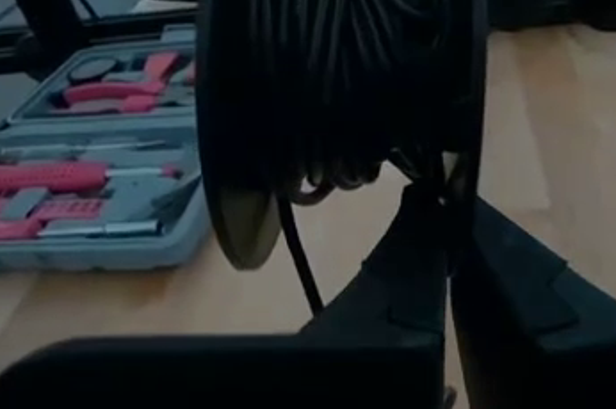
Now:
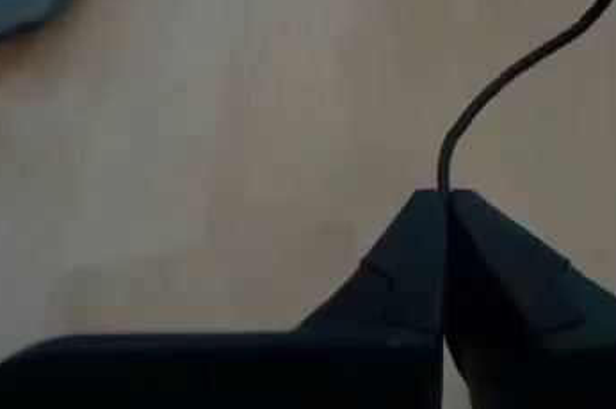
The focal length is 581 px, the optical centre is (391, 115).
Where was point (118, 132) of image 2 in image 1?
hidden
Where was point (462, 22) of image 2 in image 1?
hidden
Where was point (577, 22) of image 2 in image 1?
hidden
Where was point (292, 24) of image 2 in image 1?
hidden
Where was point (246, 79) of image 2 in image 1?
hidden
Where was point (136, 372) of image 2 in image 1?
on the gripper
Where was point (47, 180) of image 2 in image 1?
hidden
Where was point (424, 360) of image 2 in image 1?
on the gripper
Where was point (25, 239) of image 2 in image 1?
out of view
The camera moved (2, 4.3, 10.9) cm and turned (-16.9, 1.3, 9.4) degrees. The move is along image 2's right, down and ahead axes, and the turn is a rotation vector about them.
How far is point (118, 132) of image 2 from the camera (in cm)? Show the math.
In image 1: hidden, so can't triangulate
Depth by eye: about 18.9 cm
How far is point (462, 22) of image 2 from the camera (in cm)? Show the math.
In image 1: hidden, so can't triangulate
Depth by eye: about 18.2 cm
